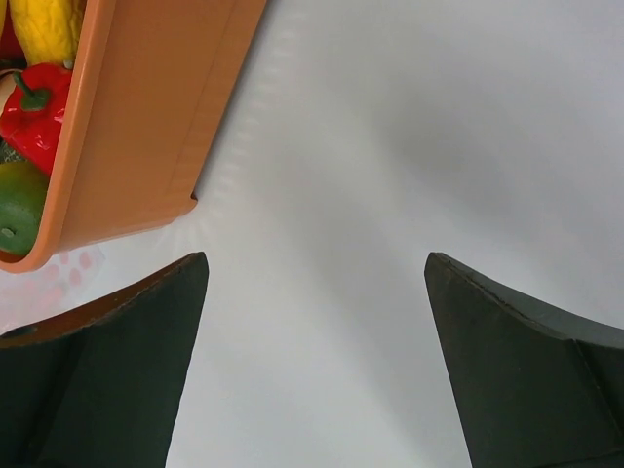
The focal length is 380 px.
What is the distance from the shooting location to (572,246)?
19.4 cm

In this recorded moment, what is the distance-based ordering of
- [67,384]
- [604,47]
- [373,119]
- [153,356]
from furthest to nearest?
[373,119]
[604,47]
[153,356]
[67,384]

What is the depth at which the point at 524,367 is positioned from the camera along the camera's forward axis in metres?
0.083

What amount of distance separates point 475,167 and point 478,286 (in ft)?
0.408

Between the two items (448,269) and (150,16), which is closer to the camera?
(448,269)

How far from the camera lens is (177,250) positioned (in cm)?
33.0

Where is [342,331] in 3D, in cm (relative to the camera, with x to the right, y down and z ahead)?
(1.9, 6.6, 26.3)

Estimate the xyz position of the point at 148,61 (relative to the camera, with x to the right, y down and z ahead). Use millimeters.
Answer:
(-90, -94, 208)

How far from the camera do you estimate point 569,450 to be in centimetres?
6.9

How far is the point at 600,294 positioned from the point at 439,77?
0.143 meters

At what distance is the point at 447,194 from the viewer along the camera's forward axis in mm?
223

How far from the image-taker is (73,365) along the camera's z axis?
0.243 feet

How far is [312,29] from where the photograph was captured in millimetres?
253

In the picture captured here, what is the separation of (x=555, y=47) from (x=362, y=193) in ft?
0.414

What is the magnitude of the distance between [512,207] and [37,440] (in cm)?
21.5

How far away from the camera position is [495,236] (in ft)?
0.694

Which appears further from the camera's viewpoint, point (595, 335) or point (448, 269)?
point (448, 269)

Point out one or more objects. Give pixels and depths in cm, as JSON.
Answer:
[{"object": "tub", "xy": [156, 127], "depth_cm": 23.5}]
